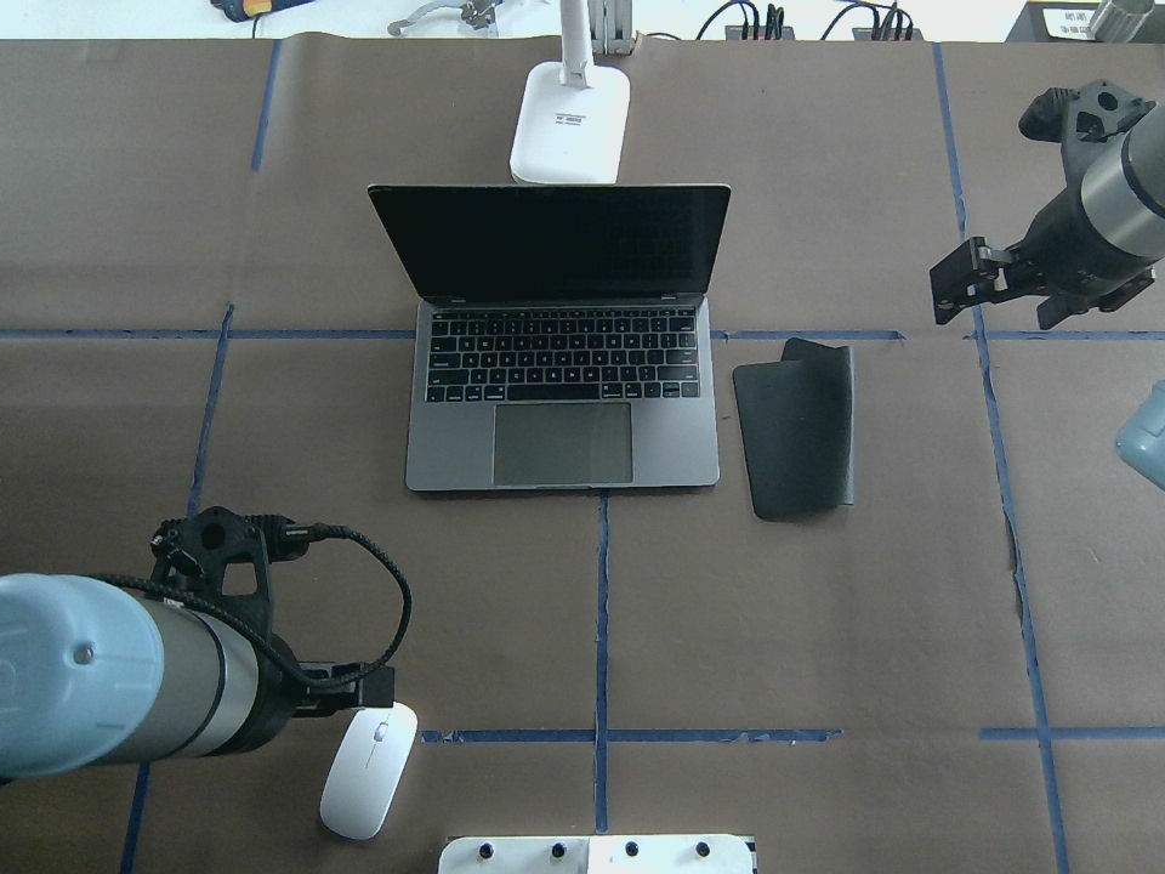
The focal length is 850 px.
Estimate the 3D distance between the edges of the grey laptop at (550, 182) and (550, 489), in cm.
34.7
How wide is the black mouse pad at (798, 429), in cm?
10.7
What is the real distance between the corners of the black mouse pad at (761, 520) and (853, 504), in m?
0.091
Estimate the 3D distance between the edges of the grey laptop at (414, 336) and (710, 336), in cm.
31.0
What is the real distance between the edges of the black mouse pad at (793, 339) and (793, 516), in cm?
19.3
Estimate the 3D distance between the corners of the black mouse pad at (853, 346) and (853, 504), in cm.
16.6
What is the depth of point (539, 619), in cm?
79.1
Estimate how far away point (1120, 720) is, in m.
0.764
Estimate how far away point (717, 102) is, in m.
1.010
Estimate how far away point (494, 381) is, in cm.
86.4
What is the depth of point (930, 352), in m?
0.894
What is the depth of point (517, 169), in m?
0.957
